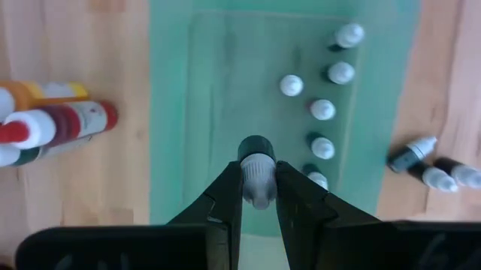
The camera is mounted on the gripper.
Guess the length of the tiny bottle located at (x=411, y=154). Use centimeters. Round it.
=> 5 centimeters
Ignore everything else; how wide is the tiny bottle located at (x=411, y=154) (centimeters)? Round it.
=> 2 centimeters
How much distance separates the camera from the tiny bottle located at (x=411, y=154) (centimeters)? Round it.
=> 23 centimeters
